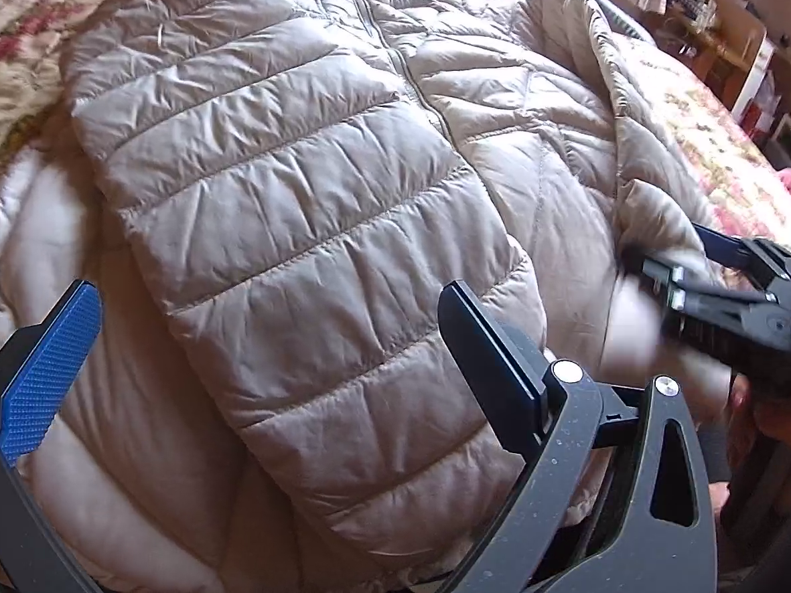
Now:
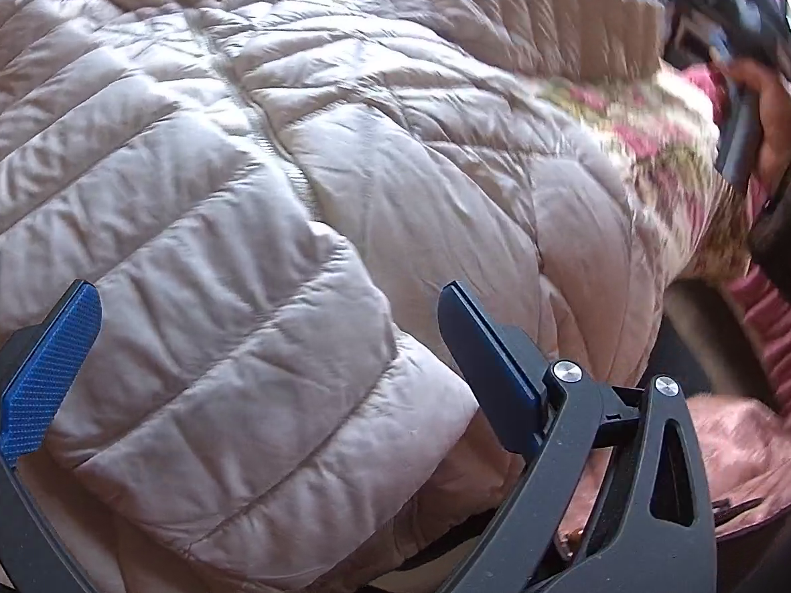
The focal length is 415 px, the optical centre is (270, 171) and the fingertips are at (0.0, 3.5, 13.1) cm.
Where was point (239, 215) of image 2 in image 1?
[452, 212]
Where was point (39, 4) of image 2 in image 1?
out of view
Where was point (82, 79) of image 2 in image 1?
[291, 44]
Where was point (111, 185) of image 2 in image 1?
[338, 157]
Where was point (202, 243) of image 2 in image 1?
[418, 232]
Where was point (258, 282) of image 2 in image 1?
[461, 277]
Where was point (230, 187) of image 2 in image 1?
[445, 186]
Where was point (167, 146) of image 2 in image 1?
[391, 133]
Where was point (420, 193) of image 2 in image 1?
[579, 229]
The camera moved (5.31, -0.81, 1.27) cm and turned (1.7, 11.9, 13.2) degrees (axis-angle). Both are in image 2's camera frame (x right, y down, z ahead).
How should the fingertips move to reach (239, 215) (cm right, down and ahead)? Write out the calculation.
Match in image 1: (452, 212)
Lens distortion: too large to triangulate
Depth by eye ≈ 15.2 cm
Right of the camera = (x − centre x) × depth / focal length = (239 − 270) × 15.2 / 415 = -1.1 cm
Down from the camera = (y − centre y) × depth / focal length = (215 − 171) × 15.2 / 415 = 1.6 cm
Offset = (right, down, depth) − fingertips = (-1.1, 1.6, 15.2) − (0.0, 3.5, 13.1) = (-1.1, -1.9, 2.1) cm
Would the fingertips close on that exact spot? no
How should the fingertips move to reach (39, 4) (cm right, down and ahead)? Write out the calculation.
Match in image 1: out of view, so can't triangulate
Depth by eye ≈ 25.0 cm
Right of the camera ≈ -16.8 cm
Down from the camera ≈ -12.2 cm
Offset = (right, down, depth) − fingertips = (-16.8, -12.2, 25.0) − (0.0, 3.5, 13.1) = (-16.8, -15.7, 11.9) cm
Would the fingertips close on that exact spot? no
